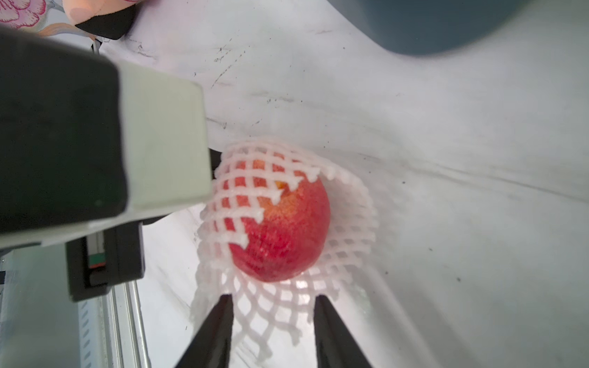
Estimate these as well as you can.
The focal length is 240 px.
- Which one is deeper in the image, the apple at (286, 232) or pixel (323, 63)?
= pixel (323, 63)
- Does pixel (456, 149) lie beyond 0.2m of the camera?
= no
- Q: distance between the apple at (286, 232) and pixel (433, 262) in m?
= 0.076
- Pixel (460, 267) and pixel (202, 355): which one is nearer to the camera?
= pixel (202, 355)
